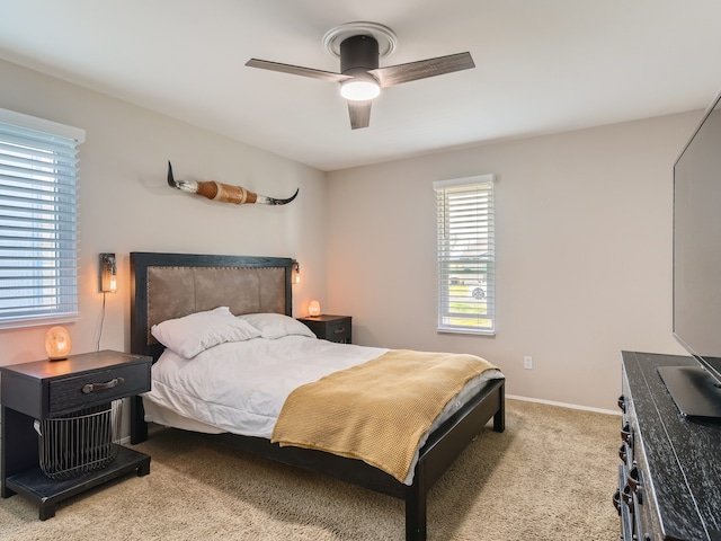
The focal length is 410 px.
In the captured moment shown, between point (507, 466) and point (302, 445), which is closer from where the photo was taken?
point (302, 445)

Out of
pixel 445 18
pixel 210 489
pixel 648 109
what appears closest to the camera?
pixel 445 18

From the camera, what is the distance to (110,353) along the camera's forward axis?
108 inches

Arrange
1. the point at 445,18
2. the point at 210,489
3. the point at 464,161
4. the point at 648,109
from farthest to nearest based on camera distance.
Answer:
the point at 464,161 → the point at 648,109 → the point at 210,489 → the point at 445,18

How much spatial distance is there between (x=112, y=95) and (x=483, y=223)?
11.1ft

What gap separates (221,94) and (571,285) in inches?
132

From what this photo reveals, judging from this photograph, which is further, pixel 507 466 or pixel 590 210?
pixel 590 210

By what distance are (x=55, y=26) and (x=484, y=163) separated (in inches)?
139

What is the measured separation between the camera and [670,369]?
1.73 meters

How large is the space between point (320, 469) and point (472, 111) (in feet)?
9.26

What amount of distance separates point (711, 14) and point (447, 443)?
2526mm

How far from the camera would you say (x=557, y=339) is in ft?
12.6

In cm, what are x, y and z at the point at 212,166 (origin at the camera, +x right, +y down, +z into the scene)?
(-136, -95, 377)

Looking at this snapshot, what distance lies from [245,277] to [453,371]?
2215 millimetres

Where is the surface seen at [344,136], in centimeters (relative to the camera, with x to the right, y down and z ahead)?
(-15, -126, 390)

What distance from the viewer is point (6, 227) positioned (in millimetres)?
2467

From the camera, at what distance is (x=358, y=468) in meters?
2.05

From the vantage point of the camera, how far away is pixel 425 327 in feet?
14.9

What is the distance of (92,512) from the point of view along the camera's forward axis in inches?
87.3

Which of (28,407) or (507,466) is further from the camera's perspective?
(507,466)

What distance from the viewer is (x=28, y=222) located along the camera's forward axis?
8.48ft

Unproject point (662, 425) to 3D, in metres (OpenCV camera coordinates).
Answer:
(0.83, 0.42, 1.12)

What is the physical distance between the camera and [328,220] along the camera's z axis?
17.2ft
